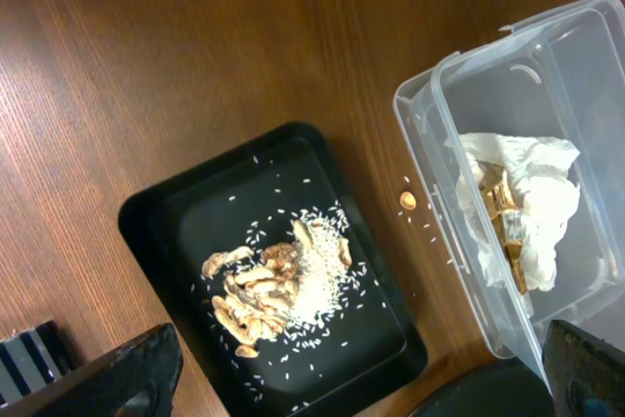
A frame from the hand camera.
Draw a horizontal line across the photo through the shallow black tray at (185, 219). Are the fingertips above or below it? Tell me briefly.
In the photo, the fingertips are below the shallow black tray at (185, 219).

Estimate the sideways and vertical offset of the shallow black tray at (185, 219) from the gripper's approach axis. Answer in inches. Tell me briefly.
It's 6.7 inches to the left and 3.6 inches down.

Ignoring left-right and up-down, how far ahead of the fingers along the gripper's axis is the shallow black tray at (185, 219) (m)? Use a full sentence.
For the fingertips to be even with the shallow black tray at (185, 219), the arm must advance 0.242 metres.

